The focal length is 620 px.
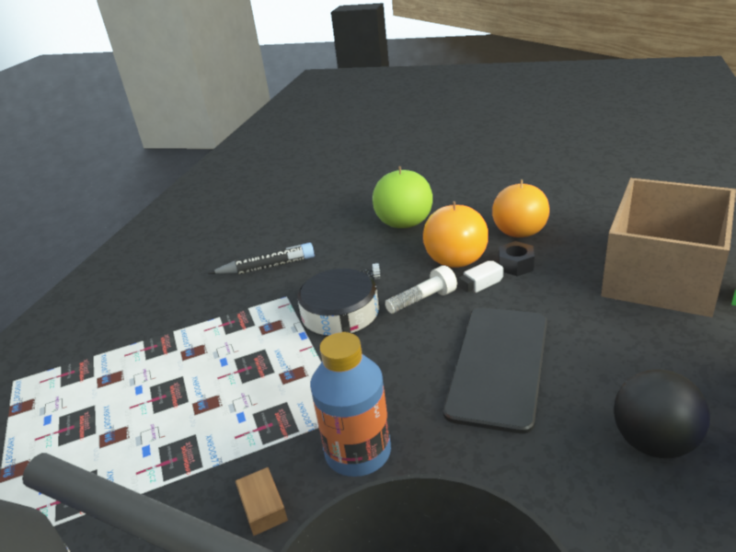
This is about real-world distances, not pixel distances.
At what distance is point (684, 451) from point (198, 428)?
399 millimetres

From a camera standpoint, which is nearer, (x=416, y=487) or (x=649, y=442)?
(x=416, y=487)

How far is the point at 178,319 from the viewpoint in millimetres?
704

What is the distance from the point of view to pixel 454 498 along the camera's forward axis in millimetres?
379

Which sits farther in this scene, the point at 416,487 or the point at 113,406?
the point at 113,406

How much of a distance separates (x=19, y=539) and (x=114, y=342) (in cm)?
41.5

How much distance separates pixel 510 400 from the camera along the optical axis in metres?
0.537

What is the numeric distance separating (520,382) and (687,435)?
14.5cm

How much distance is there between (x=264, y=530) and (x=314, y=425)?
107mm

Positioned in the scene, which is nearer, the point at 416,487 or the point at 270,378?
the point at 416,487

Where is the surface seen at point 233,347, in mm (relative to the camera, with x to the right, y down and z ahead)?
(-142, 75, 651)

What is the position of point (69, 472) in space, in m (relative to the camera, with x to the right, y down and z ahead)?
(-0.181, 0.119, 0.374)

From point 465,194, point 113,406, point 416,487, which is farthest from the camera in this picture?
point 465,194

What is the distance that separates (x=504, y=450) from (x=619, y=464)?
8.7cm

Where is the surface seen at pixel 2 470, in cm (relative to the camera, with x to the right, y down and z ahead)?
(-32.1, 17.1, 54.2)

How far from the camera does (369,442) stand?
0.480m

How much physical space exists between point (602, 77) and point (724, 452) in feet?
3.146

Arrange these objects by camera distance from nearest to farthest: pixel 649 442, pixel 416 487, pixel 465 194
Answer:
pixel 416 487 < pixel 649 442 < pixel 465 194

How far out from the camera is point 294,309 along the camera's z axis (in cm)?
69.6

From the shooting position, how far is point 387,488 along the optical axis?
0.378 m

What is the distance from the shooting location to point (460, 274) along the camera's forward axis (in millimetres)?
719

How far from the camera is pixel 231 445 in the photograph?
538 millimetres

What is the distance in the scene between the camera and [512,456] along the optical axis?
49.7cm
